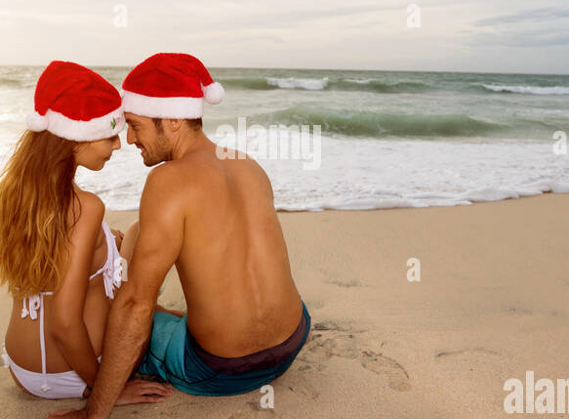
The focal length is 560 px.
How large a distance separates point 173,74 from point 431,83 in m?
29.1

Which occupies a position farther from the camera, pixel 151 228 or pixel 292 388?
pixel 292 388

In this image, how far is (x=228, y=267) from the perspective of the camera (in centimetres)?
246

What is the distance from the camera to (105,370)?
2466mm

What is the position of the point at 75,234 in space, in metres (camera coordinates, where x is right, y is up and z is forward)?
(-0.93, -0.11, 2.45)

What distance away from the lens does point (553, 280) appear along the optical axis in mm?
4485

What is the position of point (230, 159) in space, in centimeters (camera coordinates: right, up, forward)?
(-26, 24, 260)

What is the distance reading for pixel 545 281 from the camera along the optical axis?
14.6 feet

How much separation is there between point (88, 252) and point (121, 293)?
28cm

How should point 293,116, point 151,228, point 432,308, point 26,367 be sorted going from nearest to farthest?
point 151,228 < point 26,367 < point 432,308 < point 293,116

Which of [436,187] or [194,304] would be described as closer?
[194,304]

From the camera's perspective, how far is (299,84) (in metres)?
25.7

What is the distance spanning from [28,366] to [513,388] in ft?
8.18

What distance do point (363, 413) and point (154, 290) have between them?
123 centimetres

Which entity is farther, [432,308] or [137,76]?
[432,308]

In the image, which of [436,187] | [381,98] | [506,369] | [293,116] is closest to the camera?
[506,369]

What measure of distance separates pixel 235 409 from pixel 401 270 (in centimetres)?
231

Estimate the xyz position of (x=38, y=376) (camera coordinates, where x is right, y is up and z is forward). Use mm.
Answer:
(-1199, -807, 2700)

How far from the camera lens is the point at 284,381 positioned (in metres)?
3.04

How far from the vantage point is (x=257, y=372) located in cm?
273

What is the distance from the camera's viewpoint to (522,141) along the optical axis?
45.2ft

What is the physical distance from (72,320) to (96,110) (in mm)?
956

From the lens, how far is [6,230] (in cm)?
241
